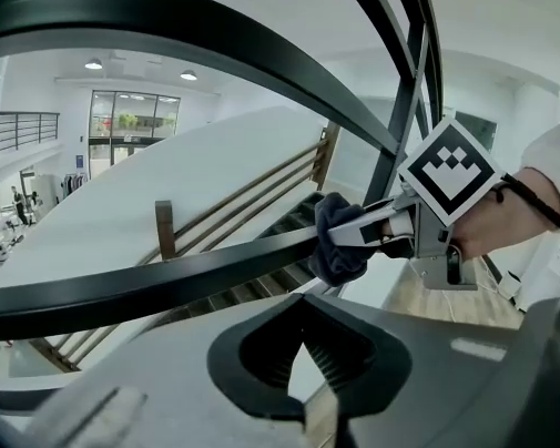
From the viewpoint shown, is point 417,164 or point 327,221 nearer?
point 417,164

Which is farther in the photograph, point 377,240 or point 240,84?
point 240,84

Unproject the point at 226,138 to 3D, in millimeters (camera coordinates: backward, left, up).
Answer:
(-1427, 508, 786)

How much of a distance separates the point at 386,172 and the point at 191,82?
753.0cm

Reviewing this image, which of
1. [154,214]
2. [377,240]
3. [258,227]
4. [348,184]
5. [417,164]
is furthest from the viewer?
[348,184]

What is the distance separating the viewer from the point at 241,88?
4.123 metres

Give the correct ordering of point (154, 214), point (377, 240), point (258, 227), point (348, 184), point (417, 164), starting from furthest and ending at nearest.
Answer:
point (348, 184), point (258, 227), point (154, 214), point (377, 240), point (417, 164)

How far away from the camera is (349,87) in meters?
3.010

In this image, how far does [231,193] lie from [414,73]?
66.92 inches

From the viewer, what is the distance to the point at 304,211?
2262 mm

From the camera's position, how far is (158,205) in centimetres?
126.8

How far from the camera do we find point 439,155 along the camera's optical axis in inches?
3.58

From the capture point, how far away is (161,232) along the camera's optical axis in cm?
134.5

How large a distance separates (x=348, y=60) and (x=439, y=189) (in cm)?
301.3

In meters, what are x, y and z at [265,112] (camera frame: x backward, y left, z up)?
(-1.513, 0.171, 1.132)

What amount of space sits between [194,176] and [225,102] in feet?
17.723

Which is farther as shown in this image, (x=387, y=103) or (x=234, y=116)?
(x=387, y=103)

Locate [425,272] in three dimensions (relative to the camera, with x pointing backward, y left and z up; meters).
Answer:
(-0.139, -0.154, -0.055)

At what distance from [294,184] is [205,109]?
6.495m

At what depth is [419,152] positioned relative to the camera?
0.102m

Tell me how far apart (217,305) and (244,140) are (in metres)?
1.722

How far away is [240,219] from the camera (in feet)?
6.241

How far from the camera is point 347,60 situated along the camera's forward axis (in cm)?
171.3
